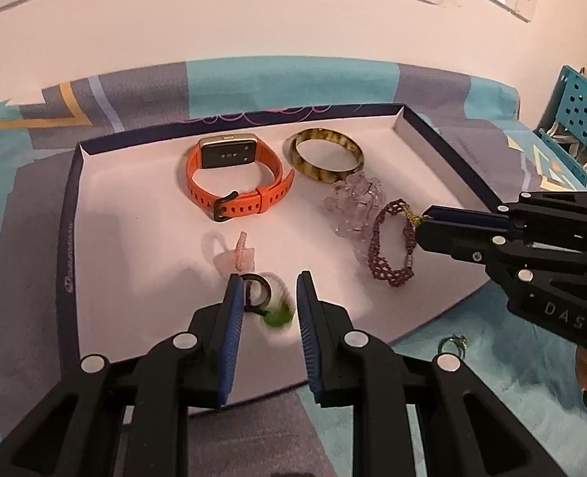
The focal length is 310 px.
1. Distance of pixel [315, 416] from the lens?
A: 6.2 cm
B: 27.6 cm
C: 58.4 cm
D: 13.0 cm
D: 13.0 cm
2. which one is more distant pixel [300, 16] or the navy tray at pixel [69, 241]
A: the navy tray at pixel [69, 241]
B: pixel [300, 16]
B: pixel [300, 16]
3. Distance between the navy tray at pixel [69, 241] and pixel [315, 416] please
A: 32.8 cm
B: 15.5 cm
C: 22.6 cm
B: 15.5 cm
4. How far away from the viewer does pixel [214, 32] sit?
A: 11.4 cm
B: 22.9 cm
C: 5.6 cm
B: 22.9 cm
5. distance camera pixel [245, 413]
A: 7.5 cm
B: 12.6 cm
B: 12.6 cm
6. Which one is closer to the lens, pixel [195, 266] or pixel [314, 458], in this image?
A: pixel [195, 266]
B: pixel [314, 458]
B: pixel [314, 458]
